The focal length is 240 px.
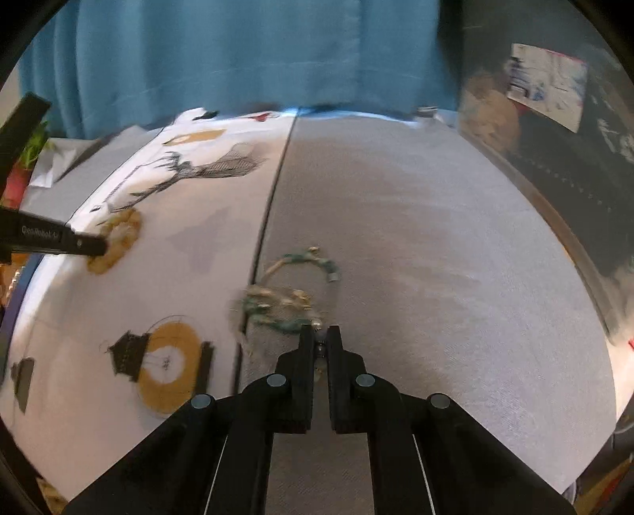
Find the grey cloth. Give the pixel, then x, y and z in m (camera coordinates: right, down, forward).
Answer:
[416, 258], at (0.074, -0.007, 0.172)

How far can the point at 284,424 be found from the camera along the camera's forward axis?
6.3 cm

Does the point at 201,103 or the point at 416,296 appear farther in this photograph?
the point at 201,103

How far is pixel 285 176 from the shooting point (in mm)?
246

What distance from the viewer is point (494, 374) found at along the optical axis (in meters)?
0.11

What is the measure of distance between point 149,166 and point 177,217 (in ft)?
0.61

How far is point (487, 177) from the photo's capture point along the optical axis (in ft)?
0.90

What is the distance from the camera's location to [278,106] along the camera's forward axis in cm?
42.8

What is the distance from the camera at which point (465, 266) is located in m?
0.17

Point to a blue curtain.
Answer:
(238, 60)

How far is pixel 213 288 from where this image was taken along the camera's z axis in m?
0.15

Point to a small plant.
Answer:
(36, 147)

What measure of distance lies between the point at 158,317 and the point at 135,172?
0.29 meters

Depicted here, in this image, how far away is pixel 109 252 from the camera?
0.16 m

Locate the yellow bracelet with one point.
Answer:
(127, 230)

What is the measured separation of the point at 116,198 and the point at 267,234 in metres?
0.24

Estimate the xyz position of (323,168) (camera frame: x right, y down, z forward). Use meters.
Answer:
(0.006, -0.112, 0.260)

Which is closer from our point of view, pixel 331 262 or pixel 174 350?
pixel 174 350

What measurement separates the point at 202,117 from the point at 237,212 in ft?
1.46

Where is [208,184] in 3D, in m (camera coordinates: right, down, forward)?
(-0.119, -0.090, 0.235)

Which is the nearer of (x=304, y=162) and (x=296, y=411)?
(x=296, y=411)
